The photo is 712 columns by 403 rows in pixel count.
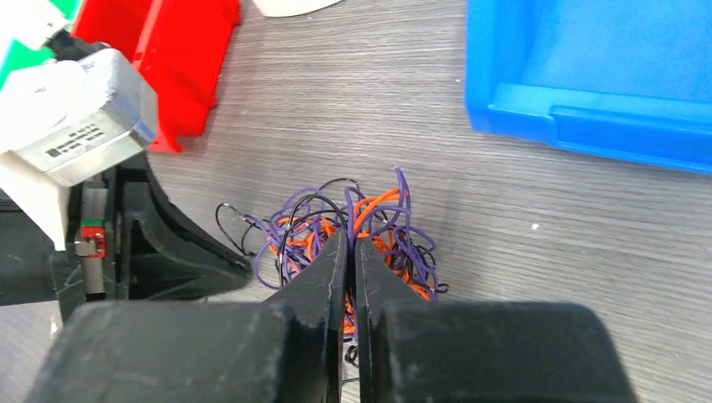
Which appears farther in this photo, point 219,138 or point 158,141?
point 219,138

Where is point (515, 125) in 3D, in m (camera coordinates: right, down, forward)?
(0.077, -0.038, 0.177)

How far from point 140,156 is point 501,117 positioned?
0.182 metres

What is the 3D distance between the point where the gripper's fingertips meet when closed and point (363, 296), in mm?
65

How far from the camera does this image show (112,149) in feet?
0.439

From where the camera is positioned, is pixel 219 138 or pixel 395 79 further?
pixel 219 138

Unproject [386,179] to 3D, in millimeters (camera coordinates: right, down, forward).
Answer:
(19, -16, 246)

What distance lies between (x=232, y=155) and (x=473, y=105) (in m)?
0.215

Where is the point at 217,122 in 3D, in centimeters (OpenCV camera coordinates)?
(-12.9, -7.3, 33.2)

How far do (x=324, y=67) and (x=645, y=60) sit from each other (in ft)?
0.692

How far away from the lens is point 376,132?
0.258 meters

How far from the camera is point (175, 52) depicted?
29.5 cm

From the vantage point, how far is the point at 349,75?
281 millimetres

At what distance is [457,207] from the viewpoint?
0.221 m

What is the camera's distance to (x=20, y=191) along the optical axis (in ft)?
0.430

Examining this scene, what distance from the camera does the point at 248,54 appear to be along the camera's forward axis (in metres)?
0.337

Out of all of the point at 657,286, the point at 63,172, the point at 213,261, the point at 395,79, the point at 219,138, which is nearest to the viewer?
the point at 63,172

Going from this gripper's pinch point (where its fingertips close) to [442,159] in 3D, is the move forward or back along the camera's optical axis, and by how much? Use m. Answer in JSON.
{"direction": "forward", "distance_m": 0.083}

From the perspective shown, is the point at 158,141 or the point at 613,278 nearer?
the point at 613,278

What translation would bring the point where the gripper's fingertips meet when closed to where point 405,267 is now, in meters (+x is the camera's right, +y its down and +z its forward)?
(0.025, 0.013, 0.020)

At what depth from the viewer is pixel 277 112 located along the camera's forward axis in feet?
0.996

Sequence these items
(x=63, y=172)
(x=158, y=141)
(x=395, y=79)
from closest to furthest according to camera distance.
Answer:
1. (x=63, y=172)
2. (x=395, y=79)
3. (x=158, y=141)

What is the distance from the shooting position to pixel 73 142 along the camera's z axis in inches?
4.94

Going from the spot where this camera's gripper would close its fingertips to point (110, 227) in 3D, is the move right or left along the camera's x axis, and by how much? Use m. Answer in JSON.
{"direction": "left", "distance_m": 0.105}

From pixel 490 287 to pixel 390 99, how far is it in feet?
0.473

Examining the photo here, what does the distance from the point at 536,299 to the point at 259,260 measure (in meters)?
0.188

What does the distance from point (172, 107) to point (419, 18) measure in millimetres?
211
